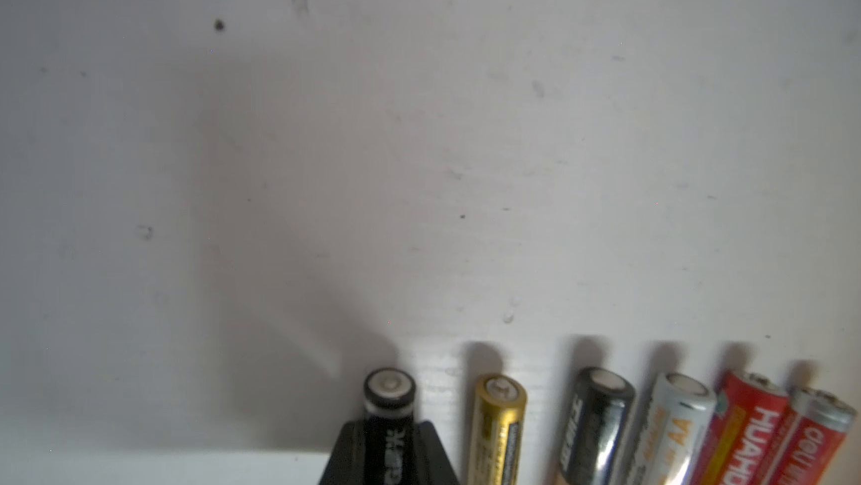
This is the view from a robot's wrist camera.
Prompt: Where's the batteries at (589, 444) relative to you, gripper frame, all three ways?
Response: 2.2 inches to the right, then 0.1 inches down, then 0.1 inches back

